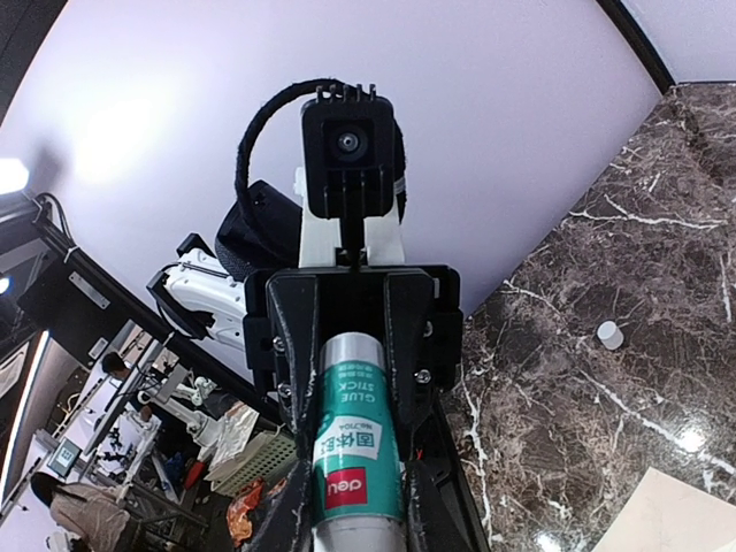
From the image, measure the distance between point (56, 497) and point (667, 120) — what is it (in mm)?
3187

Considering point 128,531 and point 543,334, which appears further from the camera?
point 128,531

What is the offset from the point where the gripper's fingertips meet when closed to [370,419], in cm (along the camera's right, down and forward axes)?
(0.3, -1.5, 0.4)

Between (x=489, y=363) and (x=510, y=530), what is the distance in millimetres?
246

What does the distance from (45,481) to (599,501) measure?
2.932 m

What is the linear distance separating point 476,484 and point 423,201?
422 mm

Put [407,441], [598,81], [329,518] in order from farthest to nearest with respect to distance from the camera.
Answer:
1. [598,81]
2. [407,441]
3. [329,518]

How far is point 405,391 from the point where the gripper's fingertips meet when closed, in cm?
2.8

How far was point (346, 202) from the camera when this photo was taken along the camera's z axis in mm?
159

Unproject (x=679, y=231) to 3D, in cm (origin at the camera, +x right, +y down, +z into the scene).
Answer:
(38.6, -5.4, 36.2)

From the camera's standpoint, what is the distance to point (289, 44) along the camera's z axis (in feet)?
1.735

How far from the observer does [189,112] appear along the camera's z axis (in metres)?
0.555

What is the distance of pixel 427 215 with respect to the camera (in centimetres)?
62.3

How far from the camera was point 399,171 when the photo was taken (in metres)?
0.166

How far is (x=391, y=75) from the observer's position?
553 mm

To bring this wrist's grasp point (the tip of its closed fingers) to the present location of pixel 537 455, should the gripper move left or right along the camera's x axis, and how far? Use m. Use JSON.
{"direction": "right", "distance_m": 0.188}

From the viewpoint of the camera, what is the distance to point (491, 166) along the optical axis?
1.973ft

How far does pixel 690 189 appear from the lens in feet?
1.227

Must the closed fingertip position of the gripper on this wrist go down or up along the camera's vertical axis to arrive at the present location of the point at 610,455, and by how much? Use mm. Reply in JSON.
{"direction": "down", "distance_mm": 112}

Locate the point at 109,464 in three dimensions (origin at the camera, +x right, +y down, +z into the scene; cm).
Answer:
(-208.3, 157.5, 261.0)

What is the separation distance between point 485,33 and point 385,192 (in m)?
0.556

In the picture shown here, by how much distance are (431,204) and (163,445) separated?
11.058ft

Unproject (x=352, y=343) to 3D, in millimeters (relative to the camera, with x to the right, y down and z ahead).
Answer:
(-2, 21, 126)

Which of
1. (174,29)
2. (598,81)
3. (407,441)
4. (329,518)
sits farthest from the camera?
(598,81)

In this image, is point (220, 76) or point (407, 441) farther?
point (220, 76)

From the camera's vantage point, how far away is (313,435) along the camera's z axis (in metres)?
0.101

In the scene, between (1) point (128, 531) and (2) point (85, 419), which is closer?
(1) point (128, 531)
